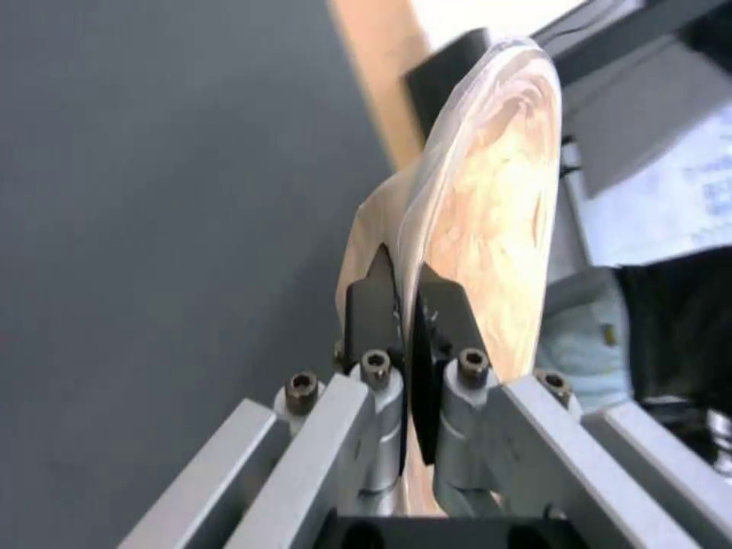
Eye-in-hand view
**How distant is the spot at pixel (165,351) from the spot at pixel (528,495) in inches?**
Approximately 6.3 in

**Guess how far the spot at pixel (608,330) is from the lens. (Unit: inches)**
Approximately 45.1 in

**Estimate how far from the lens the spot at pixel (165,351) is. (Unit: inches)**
Approximately 6.8 in

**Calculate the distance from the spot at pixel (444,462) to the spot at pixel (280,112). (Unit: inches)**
Approximately 8.8 in

